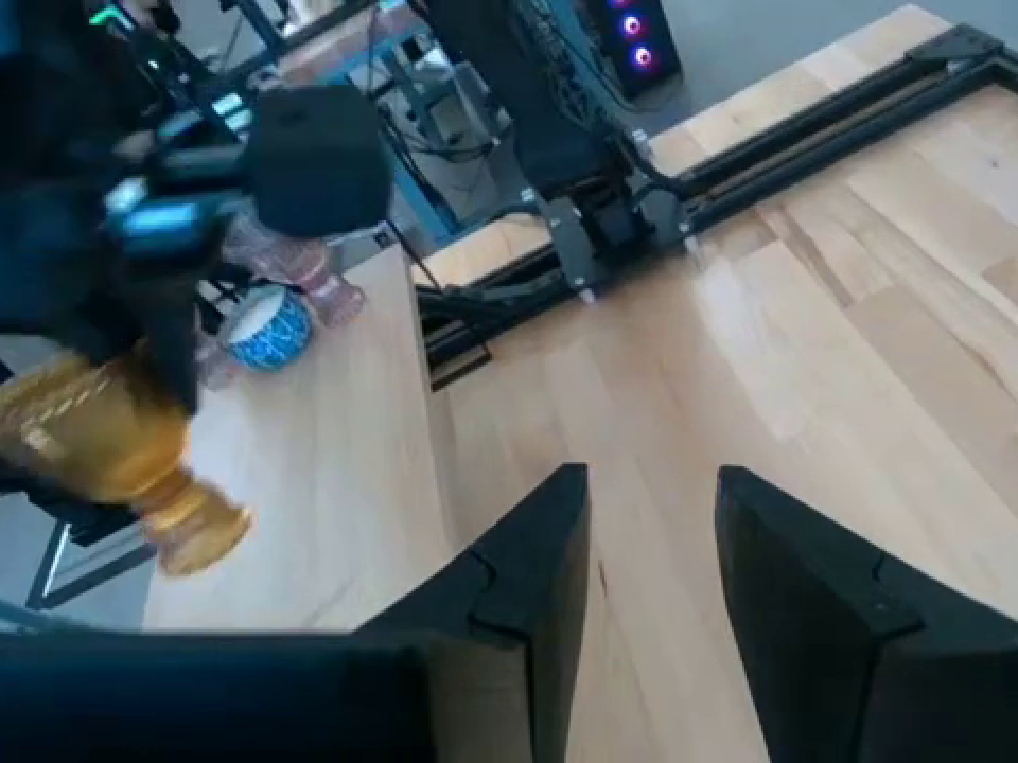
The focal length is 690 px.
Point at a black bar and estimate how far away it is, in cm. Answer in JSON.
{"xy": [968, 81], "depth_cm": 61.5}
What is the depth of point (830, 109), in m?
0.651
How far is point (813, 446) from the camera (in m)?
0.462
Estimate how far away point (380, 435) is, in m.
0.410
